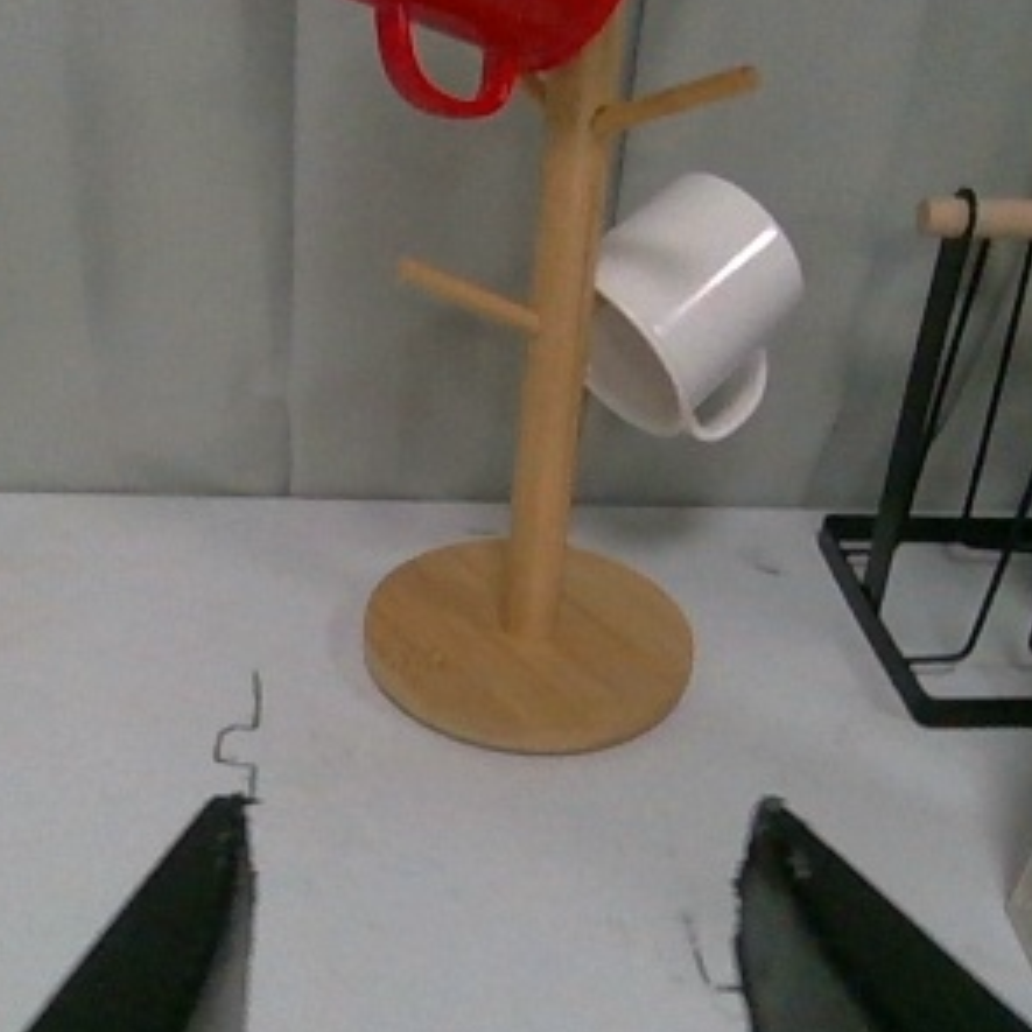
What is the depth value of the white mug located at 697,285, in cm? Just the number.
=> 46.4
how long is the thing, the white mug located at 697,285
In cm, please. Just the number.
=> 8.9
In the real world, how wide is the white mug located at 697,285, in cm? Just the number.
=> 6.3
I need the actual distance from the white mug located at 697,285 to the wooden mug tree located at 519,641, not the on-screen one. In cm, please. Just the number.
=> 14.8
